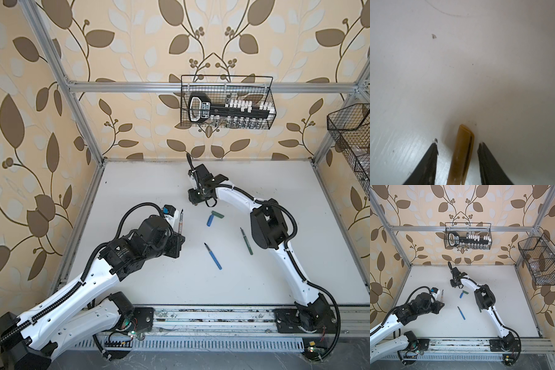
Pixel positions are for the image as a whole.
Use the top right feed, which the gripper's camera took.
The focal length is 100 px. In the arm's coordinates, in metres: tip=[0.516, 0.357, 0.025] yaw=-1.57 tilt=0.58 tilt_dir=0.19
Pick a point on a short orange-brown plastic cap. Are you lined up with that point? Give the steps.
Short orange-brown plastic cap: pixel (462, 152)
Where the gripper would land: (457, 147)
Gap right in the picture ≈ 0.005 m
Gap up in the picture ≈ -0.005 m
Picture right, in the arm's axes = (cos(yaw), sin(yaw)) = (cos(-1.57), sin(-1.57)) = (0.001, -1.000)
Picture up, in the arm's axes = (-sin(yaw), cos(yaw)) = (1.000, 0.001)
Move = gap right × picture right + gap up × picture up = 0.005 × (0.001, -1.000) + (-0.005) × (1.000, 0.001) = (-0.005, -0.005) m
New position = tip + move = (0.516, 0.357) + (-0.005, -0.005) = (0.511, 0.352) m
Distance to move = √((-0.005)² + (-0.005)²) = 0.007 m
Lined up (within 0.02 m)? 0.007 < 0.02, so yes
